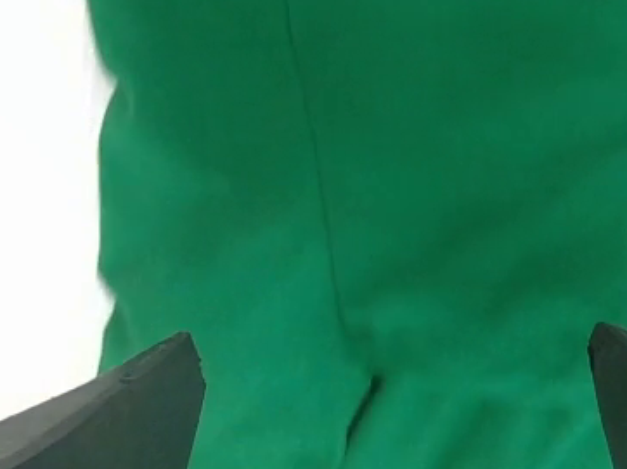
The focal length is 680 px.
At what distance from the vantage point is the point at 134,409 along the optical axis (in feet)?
0.38

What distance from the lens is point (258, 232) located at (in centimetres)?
20.7

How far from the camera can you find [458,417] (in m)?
0.23

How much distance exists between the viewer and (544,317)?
20.9 centimetres

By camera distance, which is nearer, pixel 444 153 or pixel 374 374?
pixel 444 153

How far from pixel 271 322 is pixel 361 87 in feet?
0.26

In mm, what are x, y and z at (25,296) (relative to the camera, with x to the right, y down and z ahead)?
(-93, 21, 234)

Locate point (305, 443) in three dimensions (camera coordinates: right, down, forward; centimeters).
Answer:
(-0.2, 7.1, 23.2)

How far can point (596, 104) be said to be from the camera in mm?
184

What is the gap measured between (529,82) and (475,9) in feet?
0.08

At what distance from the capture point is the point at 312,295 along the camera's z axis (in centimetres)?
21.4

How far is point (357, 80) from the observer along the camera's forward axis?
7.37 inches

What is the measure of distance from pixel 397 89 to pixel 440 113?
1.4 centimetres

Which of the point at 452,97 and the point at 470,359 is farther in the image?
the point at 470,359

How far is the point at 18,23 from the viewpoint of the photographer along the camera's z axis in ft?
0.66

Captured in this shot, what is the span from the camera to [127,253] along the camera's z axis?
8.48 inches

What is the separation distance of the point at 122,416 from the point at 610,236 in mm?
151

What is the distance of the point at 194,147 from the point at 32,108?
0.05 metres

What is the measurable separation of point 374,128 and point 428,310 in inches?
2.43

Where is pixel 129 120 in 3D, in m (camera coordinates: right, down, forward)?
(-0.051, -0.032, 0.199)
